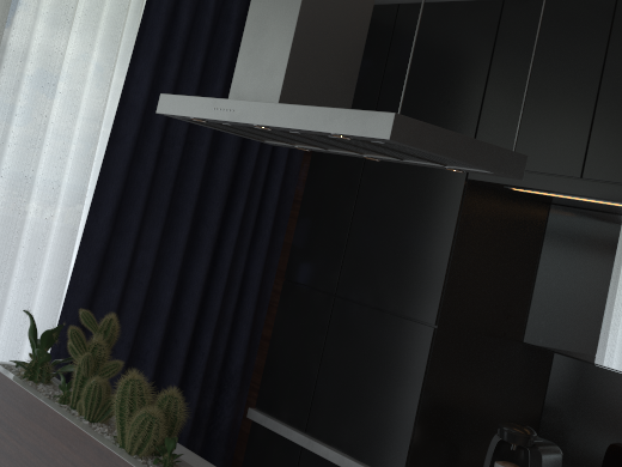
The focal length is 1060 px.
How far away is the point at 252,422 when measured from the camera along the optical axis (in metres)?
4.62

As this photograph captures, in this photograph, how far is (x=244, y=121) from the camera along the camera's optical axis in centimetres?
275

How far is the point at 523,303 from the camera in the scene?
13.7 ft

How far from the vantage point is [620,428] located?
4047 millimetres

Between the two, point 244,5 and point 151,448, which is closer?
point 151,448

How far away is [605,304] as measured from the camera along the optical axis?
12.9ft

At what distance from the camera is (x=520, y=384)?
4.23m

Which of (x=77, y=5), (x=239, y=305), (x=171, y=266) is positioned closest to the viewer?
(x=77, y=5)

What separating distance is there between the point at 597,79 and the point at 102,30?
188 centimetres

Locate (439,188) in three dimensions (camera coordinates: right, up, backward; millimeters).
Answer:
(479, 171, -3991)

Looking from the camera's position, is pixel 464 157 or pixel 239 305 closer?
pixel 464 157

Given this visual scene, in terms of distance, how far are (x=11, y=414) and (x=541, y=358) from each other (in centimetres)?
216

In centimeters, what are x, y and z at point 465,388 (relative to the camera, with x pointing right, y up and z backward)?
(57, -56, -404)

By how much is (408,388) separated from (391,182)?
796mm

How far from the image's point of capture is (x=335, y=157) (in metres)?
4.49

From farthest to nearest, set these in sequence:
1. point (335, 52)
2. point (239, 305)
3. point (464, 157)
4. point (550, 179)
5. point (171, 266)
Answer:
point (239, 305) > point (171, 266) > point (550, 179) > point (335, 52) > point (464, 157)

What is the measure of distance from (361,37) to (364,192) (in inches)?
55.6

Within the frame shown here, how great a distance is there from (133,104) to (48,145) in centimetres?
37

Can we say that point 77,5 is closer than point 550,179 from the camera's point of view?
No

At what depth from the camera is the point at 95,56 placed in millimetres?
4078

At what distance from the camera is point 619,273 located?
3911 millimetres

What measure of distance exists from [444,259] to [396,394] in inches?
20.8

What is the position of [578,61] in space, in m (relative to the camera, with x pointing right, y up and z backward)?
(0.90, 0.58, -3.58)
